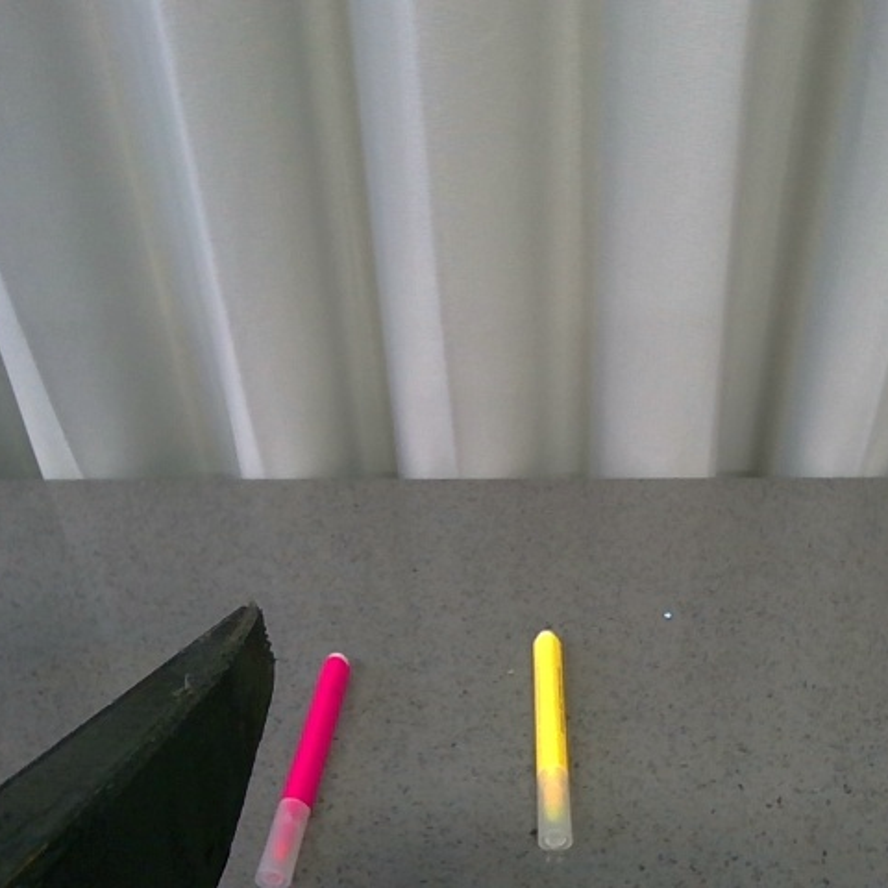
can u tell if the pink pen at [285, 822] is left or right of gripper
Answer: Left
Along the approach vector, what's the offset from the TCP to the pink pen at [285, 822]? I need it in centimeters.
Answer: 14 cm
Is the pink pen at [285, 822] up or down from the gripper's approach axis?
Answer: Down
